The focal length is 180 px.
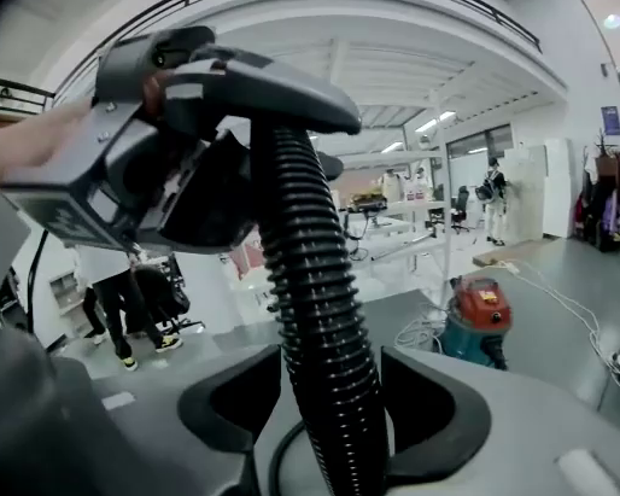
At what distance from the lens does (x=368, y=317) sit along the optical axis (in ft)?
4.10

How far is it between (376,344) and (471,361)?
0.54 metres

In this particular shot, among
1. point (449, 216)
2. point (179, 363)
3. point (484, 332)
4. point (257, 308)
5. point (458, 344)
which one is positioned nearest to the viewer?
point (484, 332)

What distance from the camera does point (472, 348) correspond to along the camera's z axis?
537 mm

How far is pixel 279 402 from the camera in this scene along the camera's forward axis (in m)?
0.75

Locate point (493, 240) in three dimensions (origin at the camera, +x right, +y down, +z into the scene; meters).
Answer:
(3.590, -0.188, 2.569)

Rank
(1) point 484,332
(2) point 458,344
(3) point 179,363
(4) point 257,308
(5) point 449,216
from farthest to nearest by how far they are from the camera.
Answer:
(4) point 257,308 > (5) point 449,216 > (3) point 179,363 > (2) point 458,344 > (1) point 484,332

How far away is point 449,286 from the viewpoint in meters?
1.32

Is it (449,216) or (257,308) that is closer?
(449,216)

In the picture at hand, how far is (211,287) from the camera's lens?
129.1 centimetres

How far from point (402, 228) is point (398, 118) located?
119.7cm

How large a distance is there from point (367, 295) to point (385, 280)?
37.1 centimetres

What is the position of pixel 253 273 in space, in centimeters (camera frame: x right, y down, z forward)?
(-57.4, 25.5, 183.6)

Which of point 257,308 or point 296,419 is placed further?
point 257,308

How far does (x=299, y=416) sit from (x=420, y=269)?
79.95 inches

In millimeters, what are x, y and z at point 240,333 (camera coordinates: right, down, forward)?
(-577, 688, 1376)

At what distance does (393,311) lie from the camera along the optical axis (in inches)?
48.57

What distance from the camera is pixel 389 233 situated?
6.578ft

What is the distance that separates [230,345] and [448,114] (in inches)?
189.10

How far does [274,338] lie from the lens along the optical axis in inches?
49.20

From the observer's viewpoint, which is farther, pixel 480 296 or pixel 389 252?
pixel 389 252

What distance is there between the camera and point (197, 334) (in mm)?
1459

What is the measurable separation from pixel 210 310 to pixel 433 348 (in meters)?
1.59
